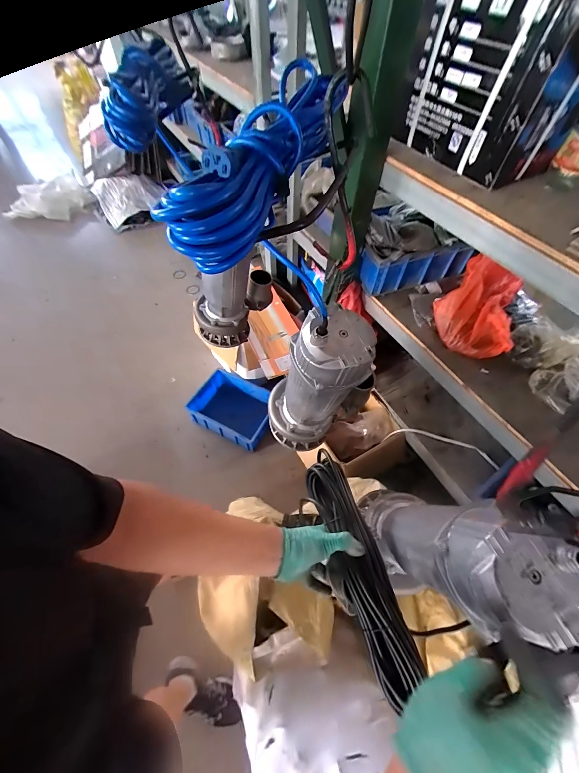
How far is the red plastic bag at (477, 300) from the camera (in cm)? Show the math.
Endpoints: (479, 254), (479, 359)
Physical size ~ 32.6 cm
Size in pixels = 359 - 254 = 105 px
Focal length ~ 290 px
Distance from the camera = focal length * physical size / size in pixels = 290 * 32.6 / 105 = 90.0 cm
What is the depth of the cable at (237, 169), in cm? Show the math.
Endpoints: (330, 77), (170, 243)
Physical size ~ 23.2 cm
Size in pixels = sqrt((330 - 170)**2 + (243 - 77)**2) = 231 px
Distance from the camera = focal length * physical size / size in pixels = 290 * 23.2 / 231 = 29.1 cm
